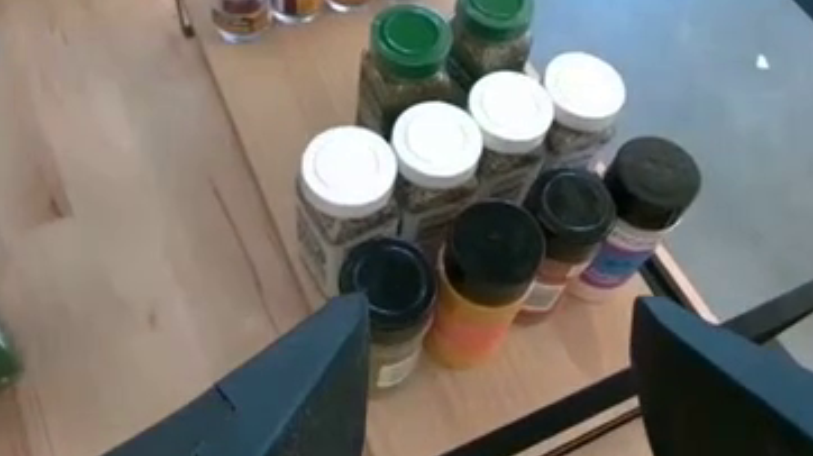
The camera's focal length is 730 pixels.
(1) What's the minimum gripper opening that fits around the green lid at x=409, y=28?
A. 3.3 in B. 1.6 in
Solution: B. 1.6 in
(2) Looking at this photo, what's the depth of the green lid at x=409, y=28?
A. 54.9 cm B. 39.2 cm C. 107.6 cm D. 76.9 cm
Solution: B. 39.2 cm
